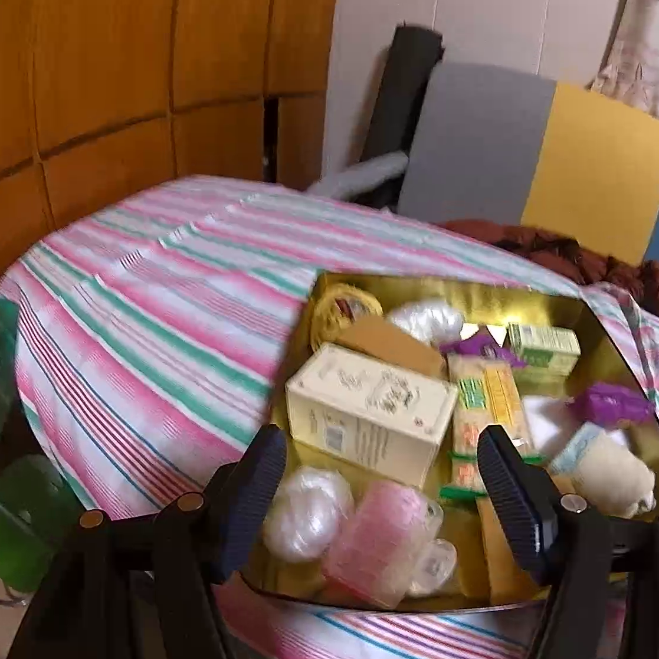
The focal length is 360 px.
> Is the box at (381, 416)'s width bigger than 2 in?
yes
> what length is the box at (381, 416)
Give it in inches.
It comes to about 3.8 in.
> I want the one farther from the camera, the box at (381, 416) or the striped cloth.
It would be the striped cloth.
